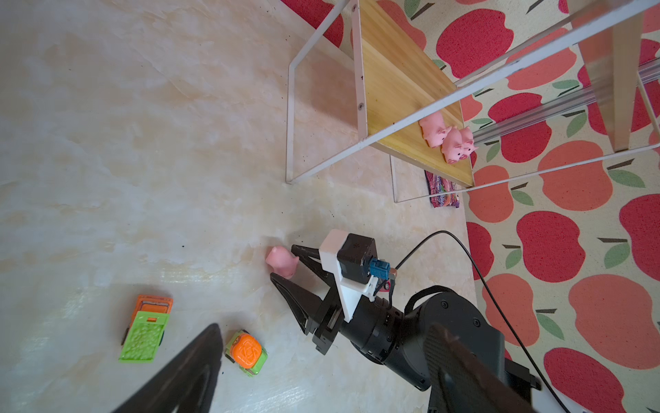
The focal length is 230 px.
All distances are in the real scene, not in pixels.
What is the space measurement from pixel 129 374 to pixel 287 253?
0.182 m

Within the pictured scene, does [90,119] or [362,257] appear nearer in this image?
[362,257]

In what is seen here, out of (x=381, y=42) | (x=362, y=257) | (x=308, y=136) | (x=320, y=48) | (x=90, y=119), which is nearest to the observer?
(x=362, y=257)

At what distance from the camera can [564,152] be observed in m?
0.666

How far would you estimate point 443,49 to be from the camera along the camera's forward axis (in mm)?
542

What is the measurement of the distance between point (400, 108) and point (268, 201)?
21.3 cm

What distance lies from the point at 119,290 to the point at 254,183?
176 mm

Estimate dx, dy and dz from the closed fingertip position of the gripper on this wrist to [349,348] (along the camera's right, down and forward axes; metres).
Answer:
(0.040, 0.171, 0.277)

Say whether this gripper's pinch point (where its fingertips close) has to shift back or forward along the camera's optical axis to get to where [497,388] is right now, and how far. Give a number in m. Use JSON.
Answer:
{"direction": "back", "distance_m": 0.032}

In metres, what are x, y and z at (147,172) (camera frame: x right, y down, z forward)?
(-0.191, -0.029, 0.249)

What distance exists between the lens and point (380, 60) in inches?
11.28

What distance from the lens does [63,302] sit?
194 millimetres

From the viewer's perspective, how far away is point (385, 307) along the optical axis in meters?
0.264

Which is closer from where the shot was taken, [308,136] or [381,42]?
[381,42]

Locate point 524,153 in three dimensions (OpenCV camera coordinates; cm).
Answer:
(63.9, -14.2, 73.7)

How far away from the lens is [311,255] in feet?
0.995

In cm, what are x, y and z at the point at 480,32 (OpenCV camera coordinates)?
(34.0, -34.5, 50.6)

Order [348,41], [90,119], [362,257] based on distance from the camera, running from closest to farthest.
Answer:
[362,257] → [90,119] → [348,41]

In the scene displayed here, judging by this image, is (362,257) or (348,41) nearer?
(362,257)

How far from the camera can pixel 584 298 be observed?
0.587 metres

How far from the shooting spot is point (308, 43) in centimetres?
36.7

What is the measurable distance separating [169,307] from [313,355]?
0.202 m

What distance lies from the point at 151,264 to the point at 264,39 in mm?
355

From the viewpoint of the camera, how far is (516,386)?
0.742ft

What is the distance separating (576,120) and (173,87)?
3.226 feet

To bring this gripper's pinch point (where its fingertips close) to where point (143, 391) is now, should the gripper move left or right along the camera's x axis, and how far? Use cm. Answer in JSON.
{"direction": "left", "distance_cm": 4.8}

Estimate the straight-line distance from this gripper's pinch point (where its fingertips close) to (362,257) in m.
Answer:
0.110
